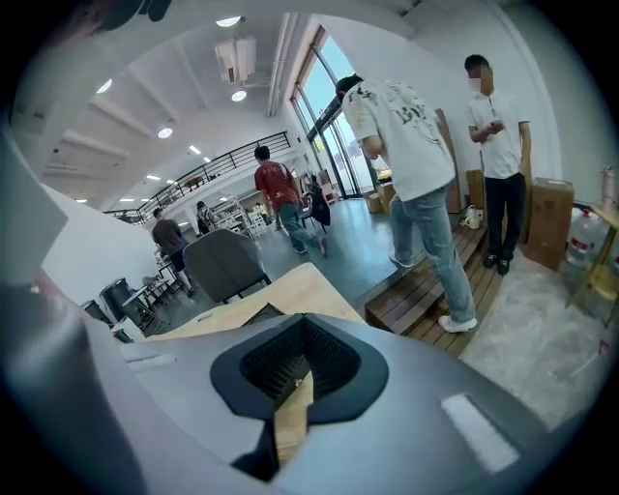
Which has the larger depth value, the surface at (333, 114) or the surface at (374, 191)?
1) the surface at (374, 191) 2) the surface at (333, 114)
2
Guess how far the surface at (343, 131) is from the lens.
1) 148cm 2) 309cm
2
So how far away from us is the surface at (304, 124) in this picture?
1) 778cm 2) 130cm 3) 236cm 4) 429cm
4
distance from camera to the surface at (308, 172)?
1) 839cm 2) 520cm
2
How far is the surface at (374, 191) to the surface at (403, 319)?
1) 107cm 2) 235cm
2
Tell me the distance from the camera to the surface at (404, 308).
1) 82cm 2) 52cm
1
Does the surface at (403, 319) lie beyond 50cm of the camera?
1) No 2) Yes
2
